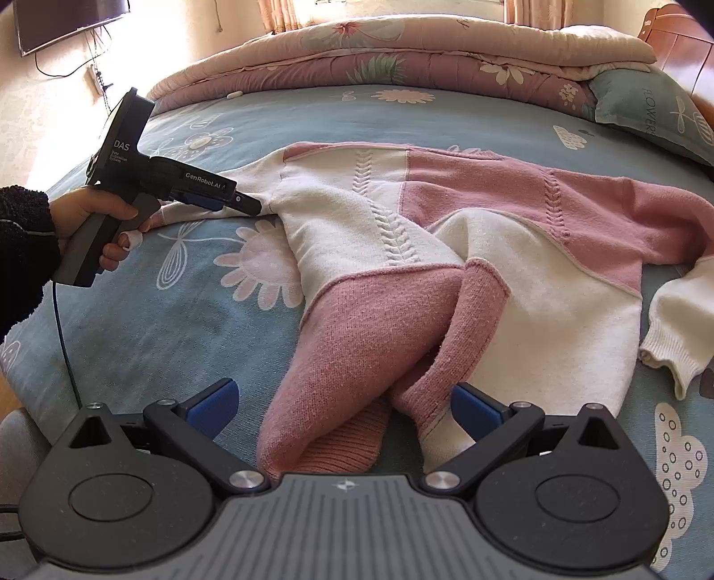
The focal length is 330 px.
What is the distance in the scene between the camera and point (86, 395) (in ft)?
0.757

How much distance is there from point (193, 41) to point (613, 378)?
269.7cm

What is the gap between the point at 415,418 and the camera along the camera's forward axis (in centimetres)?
16.0

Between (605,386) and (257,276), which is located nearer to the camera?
(605,386)

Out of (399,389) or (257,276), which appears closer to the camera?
(399,389)

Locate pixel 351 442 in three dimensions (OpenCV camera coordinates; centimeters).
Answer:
(0.3, 7.5, 17.5)

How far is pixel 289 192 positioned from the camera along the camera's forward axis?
0.356m

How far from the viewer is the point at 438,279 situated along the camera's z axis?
20.0 cm

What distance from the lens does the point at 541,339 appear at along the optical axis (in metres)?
0.198

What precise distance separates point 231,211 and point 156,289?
0.434ft

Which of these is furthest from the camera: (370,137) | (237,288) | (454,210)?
(370,137)

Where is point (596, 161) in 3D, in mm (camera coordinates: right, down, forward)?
(435, -252, 414)

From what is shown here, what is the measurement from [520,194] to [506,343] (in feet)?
0.793

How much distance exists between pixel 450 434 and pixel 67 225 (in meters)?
0.337

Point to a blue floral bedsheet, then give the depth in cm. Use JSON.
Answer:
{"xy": [156, 312], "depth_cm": 28.4}

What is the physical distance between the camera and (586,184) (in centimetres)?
32.5

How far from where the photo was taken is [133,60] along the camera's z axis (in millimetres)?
1245

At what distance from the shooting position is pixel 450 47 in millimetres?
659
